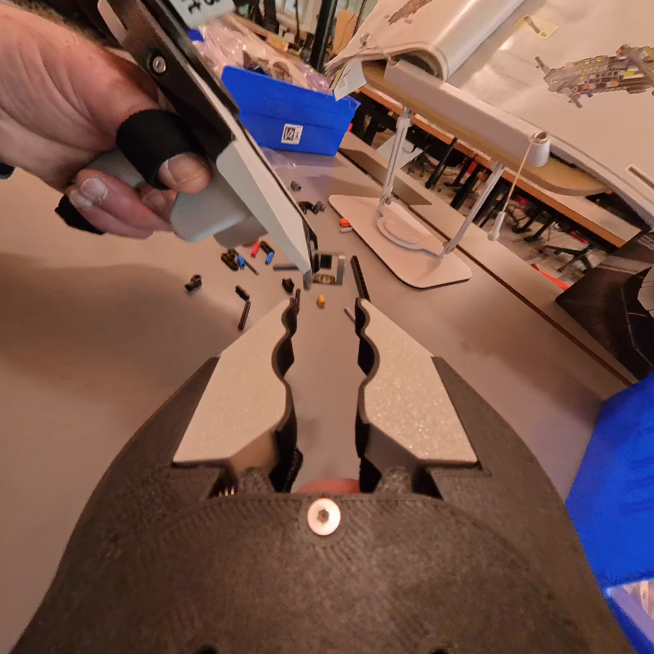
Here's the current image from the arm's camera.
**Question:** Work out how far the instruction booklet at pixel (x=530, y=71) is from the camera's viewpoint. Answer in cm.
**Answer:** around 27.6cm

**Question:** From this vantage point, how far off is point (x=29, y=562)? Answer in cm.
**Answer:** around 11.3cm

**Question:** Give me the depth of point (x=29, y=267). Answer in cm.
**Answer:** around 19.7cm

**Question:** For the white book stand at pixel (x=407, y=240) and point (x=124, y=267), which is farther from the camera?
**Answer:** the white book stand at pixel (x=407, y=240)

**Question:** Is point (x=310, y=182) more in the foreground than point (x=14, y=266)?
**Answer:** no

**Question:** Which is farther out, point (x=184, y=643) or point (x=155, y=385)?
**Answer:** point (x=155, y=385)

